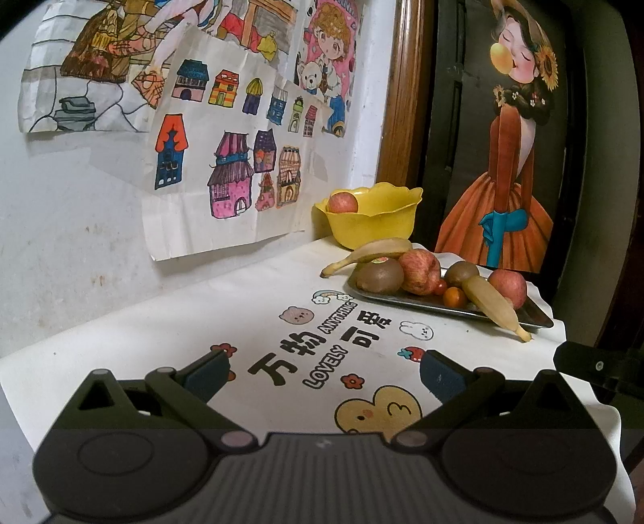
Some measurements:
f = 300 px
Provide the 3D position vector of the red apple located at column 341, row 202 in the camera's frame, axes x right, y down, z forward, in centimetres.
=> (3.4, -15.4, 58.7)
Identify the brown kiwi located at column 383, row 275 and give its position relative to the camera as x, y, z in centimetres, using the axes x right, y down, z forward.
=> (7.4, -0.5, 37.0)
